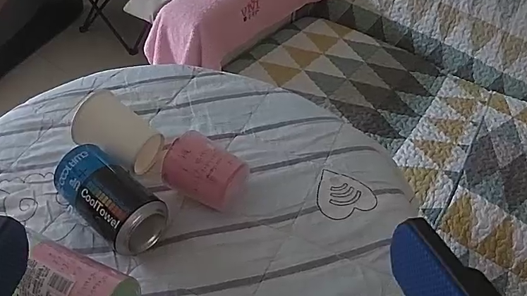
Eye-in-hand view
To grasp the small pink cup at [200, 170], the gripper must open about 0.079 m.
